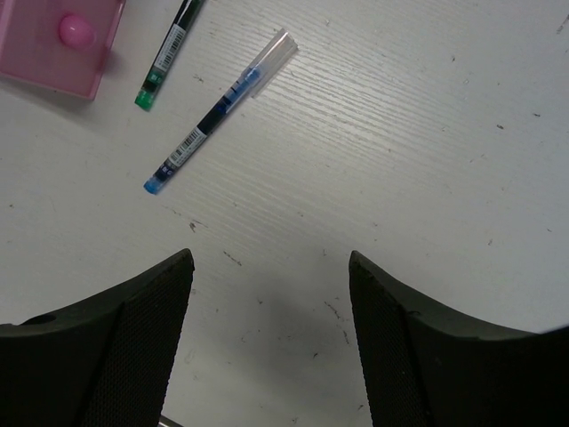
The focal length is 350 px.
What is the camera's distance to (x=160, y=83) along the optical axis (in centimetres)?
23.9

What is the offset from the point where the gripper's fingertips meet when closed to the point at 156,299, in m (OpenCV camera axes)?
(-0.033, 0.008, -0.042)

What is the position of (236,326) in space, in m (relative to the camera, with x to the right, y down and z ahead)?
(-0.036, 0.080, 0.257)

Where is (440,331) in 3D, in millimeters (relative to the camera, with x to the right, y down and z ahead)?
(30, 22, 67)

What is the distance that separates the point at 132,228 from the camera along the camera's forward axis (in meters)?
0.257

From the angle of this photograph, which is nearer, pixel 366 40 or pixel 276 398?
pixel 366 40

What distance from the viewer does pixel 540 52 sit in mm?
208

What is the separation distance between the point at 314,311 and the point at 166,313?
14.9 cm

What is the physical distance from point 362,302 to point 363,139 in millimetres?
136

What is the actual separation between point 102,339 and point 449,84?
0.754 feet

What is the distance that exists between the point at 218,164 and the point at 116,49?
0.108m

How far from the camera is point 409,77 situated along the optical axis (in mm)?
220

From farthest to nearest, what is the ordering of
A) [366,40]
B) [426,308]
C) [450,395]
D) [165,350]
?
[366,40] → [165,350] → [426,308] → [450,395]

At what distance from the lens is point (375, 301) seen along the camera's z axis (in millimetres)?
105

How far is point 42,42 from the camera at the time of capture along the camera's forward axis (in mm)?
192

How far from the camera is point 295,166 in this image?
9.30 inches

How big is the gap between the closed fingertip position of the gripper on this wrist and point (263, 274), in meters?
0.103

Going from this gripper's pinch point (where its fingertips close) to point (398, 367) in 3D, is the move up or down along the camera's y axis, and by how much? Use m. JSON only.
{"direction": "down", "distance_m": 0.020}

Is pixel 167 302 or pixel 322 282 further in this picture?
pixel 322 282

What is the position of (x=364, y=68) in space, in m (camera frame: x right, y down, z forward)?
(0.051, -0.096, 0.223)

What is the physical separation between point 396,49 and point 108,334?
0.731ft

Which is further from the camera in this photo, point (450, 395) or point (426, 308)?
point (426, 308)

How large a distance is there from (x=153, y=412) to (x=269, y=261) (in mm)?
147

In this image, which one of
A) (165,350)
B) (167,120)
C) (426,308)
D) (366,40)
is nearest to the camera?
(426,308)

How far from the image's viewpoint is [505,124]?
21.6cm

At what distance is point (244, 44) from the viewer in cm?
23.0

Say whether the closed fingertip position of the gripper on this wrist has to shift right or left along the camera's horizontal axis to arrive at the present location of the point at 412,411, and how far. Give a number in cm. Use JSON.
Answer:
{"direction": "right", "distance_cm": 3.5}
